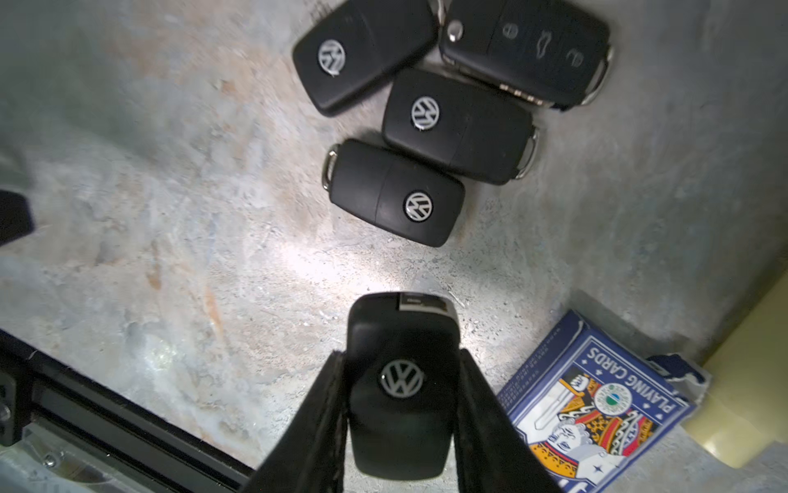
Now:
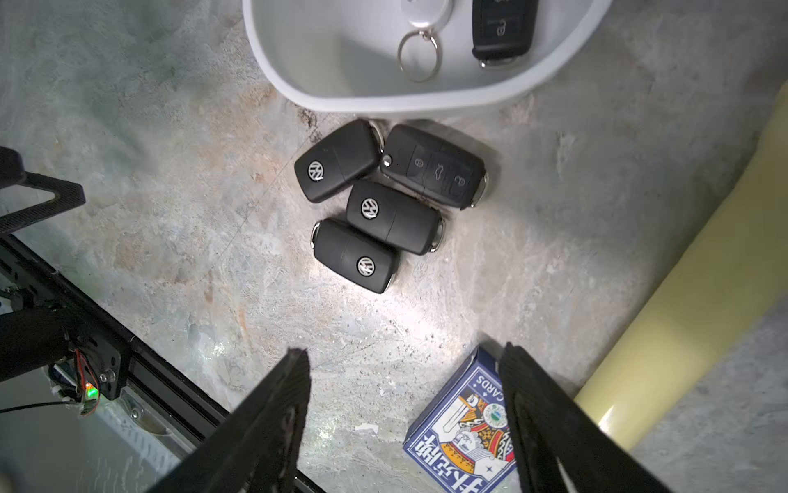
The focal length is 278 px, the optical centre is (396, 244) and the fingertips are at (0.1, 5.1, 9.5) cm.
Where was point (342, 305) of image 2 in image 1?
[370, 273]
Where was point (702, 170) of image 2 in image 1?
out of view
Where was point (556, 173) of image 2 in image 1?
[701, 50]
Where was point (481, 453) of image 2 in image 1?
[588, 450]
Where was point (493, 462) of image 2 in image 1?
[604, 459]
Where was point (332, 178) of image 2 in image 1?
[361, 67]
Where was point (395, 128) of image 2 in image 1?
out of view
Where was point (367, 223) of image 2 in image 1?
[421, 139]
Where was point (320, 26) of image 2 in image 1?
out of view
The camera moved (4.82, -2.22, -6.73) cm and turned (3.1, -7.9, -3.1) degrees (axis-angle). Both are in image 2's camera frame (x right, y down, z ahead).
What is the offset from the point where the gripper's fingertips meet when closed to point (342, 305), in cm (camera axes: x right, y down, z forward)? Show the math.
In image 1: (370, 273)
Lens distortion: small
Corrected for the turn = (370, 273) rotated by (-3.1, 7.9, 3.1) degrees = (406, 288)
Shift in x = 406 - 342 = 64 px
Pixels from centre = 406 - 396 = 10 px
Depth = (focal length * move right - pixels from centre * move ahead) / shift = (278 * 4.82 - 10 * (-6.73)) / 64 = (1339.96 - (-67.3)) / 64 = 1407.26 / 64 = 22.0 cm
Right of the camera: about -4.3 cm
Down from the camera: about 4.5 cm
From the fingertips = (right, down, depth) - fingertips = (-4.3, 4.5, 22.0) - (0.1, 5.1, 9.5) = (-4.4, -0.6, 12.5) cm
Would closing now pinch that exact spot? no
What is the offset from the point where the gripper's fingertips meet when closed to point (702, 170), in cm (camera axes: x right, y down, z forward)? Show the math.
In image 1: out of view, so can't triangulate
Depth by eye: about 14.9 cm
Right of the camera: about 16.5 cm
Down from the camera: about -3.7 cm
From the fingertips = (right, down, depth) - fingertips = (16.5, -3.7, 14.9) - (0.1, 5.1, 9.5) = (16.4, -8.8, 5.4) cm
Would closing now pinch that exact spot? no
